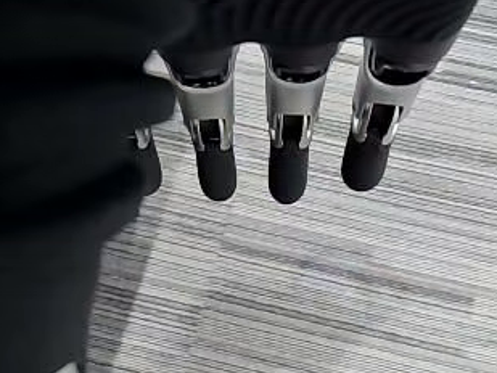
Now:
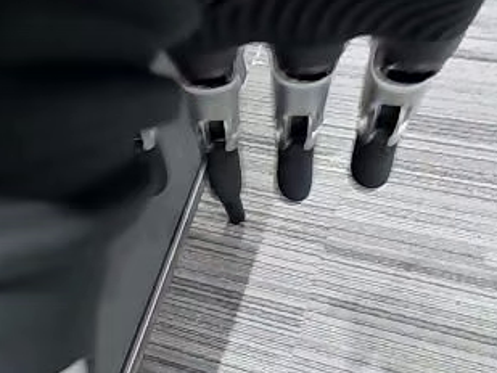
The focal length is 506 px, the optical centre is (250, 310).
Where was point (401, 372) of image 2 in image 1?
[296, 367]
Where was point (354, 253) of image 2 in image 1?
[250, 250]
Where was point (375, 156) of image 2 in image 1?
on the gripper
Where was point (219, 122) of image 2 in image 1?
on the gripper
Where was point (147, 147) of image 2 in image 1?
on the gripper
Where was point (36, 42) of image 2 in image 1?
on the gripper
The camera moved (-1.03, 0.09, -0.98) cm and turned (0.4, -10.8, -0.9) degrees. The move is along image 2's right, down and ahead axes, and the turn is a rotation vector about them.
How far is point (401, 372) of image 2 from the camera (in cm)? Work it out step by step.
In image 1: (296, 367)
Lens distortion: small
Without the rotation = (296, 367) rotated by (-0.4, 10.8, 0.9) degrees = (394, 374)
Parallax in x = 394 - 401 = -7 px, too small to triangulate
Estimated depth ≈ 60.0 cm
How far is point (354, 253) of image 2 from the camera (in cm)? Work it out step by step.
In image 1: (250, 250)
Lens distortion: small
Without the rotation = (250, 250) rotated by (-0.4, 10.8, 0.9) degrees = (347, 253)
Parallax in x = 347 - 354 = -7 px, too small to triangulate
Estimated depth ≈ 65.4 cm
